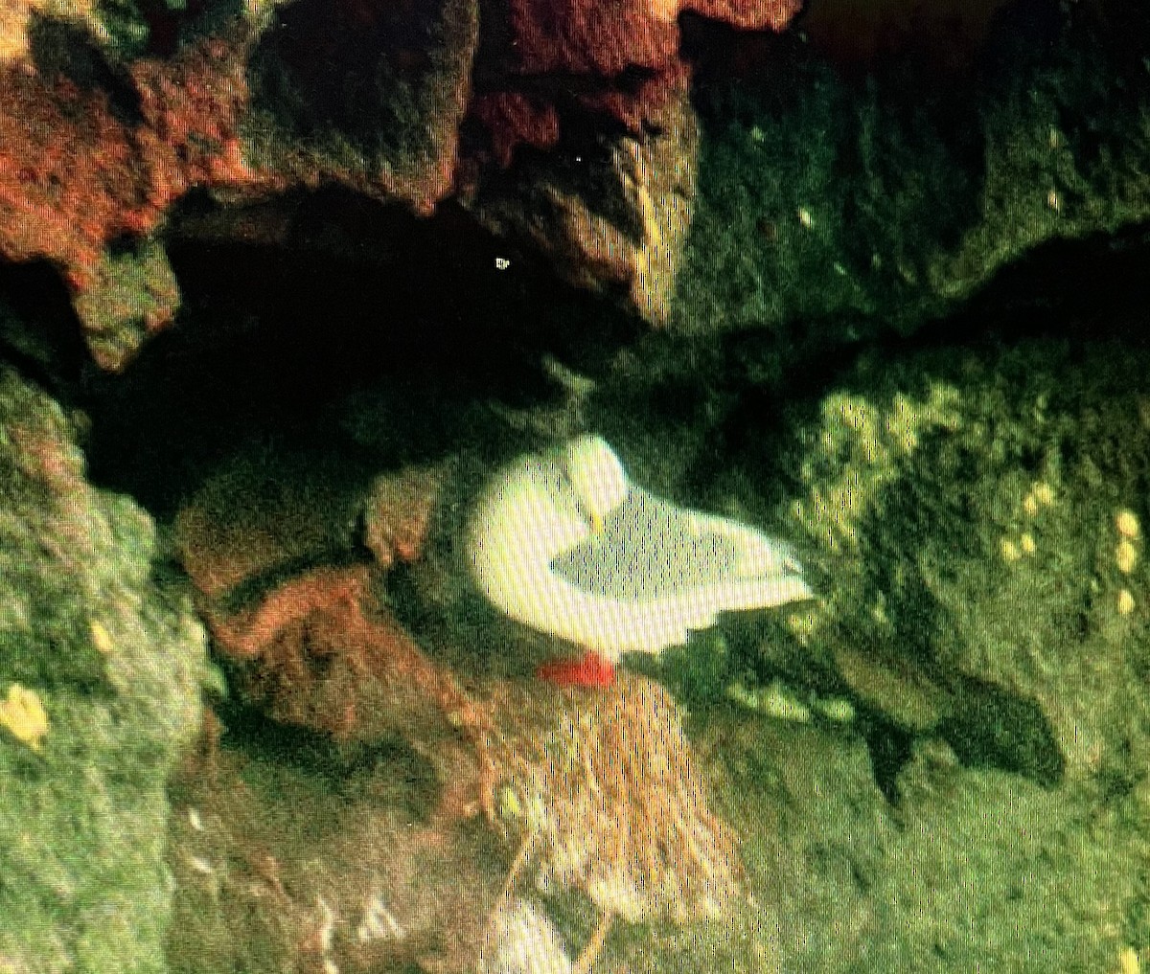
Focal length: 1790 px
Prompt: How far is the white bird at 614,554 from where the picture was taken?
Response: approximately 5 ft

